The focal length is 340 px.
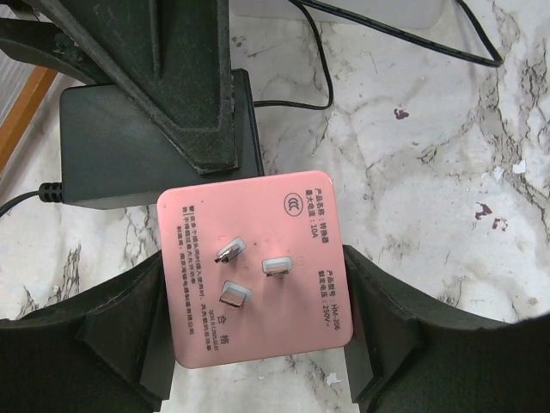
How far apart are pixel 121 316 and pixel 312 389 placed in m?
0.155

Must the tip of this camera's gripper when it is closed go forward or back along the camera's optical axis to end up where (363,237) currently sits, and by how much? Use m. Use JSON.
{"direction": "forward", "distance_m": 0.062}

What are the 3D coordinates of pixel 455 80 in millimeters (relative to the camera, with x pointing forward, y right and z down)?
(218, 116, -85)

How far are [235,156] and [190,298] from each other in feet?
0.167

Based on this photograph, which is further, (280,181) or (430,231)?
(430,231)

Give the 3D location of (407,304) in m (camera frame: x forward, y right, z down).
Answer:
(0.081, 0.031, 0.023)

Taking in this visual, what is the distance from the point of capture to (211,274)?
0.109 meters

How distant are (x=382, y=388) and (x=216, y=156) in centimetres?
8.5

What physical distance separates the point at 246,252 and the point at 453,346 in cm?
7.1

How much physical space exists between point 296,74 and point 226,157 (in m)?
0.158

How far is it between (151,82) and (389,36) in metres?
0.191

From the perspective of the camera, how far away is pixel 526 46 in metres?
0.211

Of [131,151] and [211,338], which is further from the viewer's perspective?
[131,151]

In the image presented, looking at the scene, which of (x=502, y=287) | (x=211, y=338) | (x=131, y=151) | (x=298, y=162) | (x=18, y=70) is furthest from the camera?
(x=18, y=70)

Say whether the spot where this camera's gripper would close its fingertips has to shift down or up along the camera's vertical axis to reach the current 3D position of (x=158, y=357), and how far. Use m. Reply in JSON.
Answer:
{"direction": "down", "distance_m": 0.027}

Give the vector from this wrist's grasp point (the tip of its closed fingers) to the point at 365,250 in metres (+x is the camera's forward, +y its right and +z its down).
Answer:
(0.060, 0.061, 0.006)

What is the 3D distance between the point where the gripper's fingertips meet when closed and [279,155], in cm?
10.5

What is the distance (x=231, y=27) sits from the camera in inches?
10.67

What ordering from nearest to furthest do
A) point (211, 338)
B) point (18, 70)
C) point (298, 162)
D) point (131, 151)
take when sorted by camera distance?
point (211, 338), point (131, 151), point (298, 162), point (18, 70)

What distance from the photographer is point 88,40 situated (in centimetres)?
10.5

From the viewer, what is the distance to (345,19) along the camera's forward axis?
24.2cm

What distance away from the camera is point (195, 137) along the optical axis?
114 millimetres

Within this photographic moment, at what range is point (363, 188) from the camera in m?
0.218

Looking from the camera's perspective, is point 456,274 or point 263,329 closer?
point 263,329

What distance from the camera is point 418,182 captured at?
210 millimetres

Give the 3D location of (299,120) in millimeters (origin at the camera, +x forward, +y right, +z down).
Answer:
(239, 15, -64)

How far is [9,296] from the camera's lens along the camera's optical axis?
268mm
